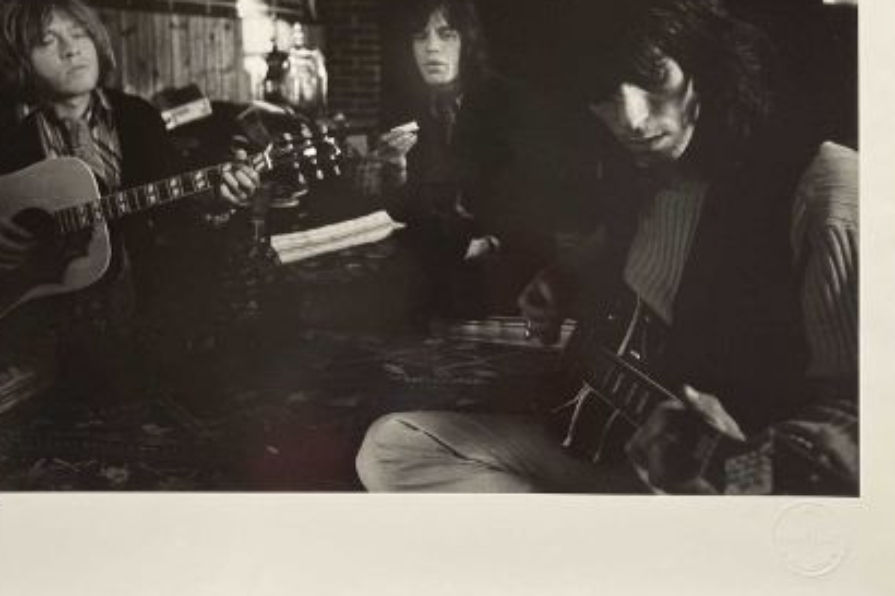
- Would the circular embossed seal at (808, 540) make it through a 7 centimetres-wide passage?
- yes
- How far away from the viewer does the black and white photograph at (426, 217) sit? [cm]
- 81.7 centimetres
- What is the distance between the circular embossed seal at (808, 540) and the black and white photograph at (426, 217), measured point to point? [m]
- 0.259 metres
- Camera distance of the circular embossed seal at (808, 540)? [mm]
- 811 millimetres
